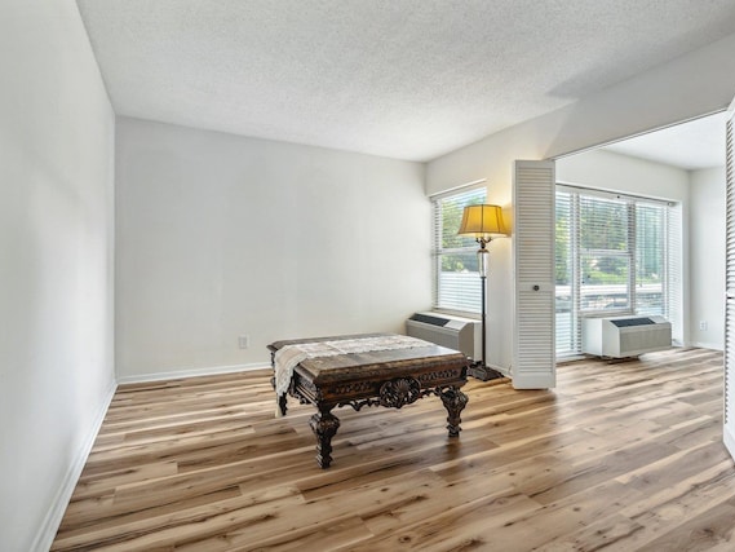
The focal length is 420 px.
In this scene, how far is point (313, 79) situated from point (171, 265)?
7.29 feet

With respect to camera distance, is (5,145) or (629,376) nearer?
(5,145)

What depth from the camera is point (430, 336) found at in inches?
184

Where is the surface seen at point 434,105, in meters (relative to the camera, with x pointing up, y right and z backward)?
(1.44, 0.57, -3.50)

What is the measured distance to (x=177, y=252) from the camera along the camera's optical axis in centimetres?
405

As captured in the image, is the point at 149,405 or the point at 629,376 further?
the point at 629,376

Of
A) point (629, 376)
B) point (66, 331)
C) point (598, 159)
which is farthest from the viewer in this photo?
point (598, 159)

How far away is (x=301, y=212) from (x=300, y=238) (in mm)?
283

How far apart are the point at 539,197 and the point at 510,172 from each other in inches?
18.1

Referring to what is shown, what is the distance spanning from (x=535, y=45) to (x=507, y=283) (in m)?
2.14

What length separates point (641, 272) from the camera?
17.6 ft

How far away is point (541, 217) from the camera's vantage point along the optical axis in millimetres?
3652

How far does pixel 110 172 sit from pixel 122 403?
191 cm

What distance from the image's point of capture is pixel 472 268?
187 inches

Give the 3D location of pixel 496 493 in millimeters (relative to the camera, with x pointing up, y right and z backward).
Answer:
(-1026, 612, -1950)

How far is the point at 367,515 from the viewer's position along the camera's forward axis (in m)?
1.80

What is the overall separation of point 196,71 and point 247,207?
154cm

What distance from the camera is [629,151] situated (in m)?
4.88

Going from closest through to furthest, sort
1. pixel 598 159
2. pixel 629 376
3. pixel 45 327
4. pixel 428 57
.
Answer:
pixel 45 327 < pixel 428 57 < pixel 629 376 < pixel 598 159

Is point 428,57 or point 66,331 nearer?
point 66,331

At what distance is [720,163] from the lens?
5167mm

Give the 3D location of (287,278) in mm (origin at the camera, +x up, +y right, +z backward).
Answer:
(-28, -860, -4516)

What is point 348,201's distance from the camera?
15.8ft
